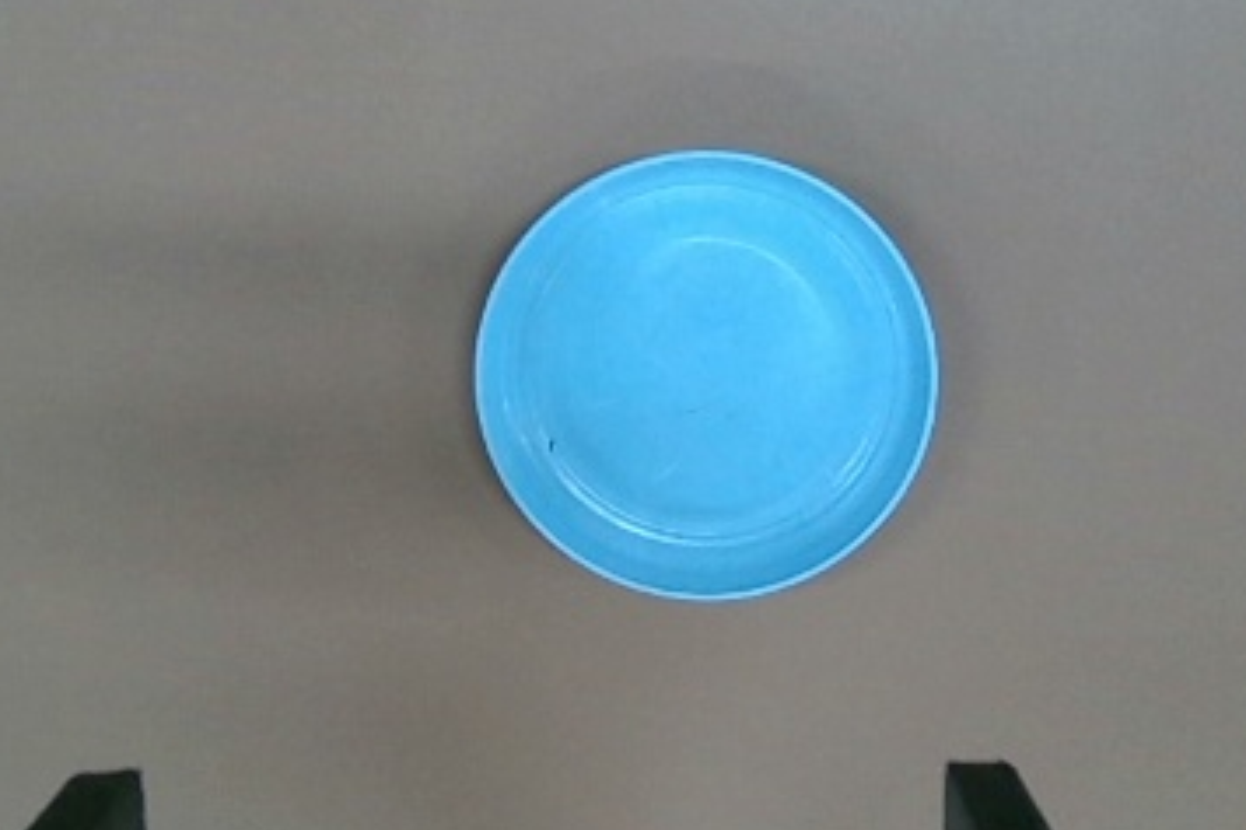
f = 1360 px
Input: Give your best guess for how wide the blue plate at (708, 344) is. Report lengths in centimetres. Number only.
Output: 20
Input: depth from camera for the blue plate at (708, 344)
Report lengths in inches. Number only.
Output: 23
